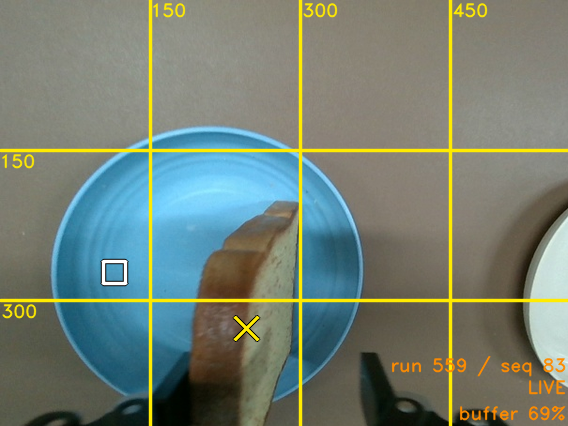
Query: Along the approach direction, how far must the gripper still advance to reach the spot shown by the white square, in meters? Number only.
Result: 0.082
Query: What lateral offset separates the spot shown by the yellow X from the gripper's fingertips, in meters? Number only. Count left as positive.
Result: 0.007
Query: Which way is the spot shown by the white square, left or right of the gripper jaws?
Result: left
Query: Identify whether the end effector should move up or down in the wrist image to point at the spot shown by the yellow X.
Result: up
